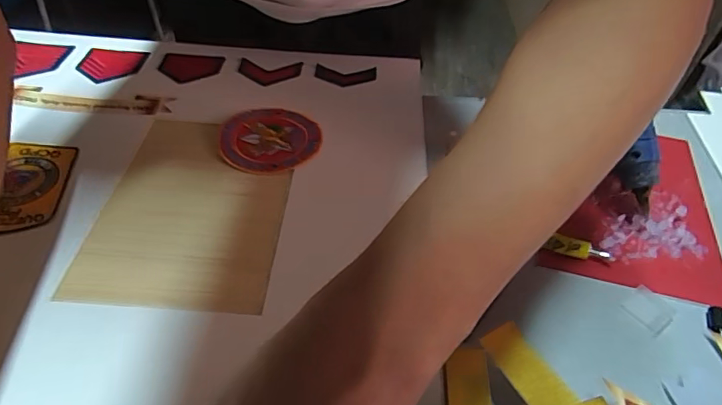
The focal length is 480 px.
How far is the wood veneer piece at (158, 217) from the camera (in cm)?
38.4
